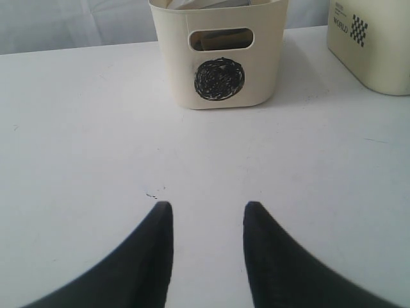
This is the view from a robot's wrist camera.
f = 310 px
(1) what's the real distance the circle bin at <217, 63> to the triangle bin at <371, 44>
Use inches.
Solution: 7
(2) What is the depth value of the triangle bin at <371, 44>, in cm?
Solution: 38
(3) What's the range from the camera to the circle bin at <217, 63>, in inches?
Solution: 14
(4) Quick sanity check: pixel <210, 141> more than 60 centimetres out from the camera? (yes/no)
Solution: No
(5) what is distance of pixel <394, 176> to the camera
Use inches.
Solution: 12
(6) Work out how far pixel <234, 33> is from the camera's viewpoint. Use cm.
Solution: 37
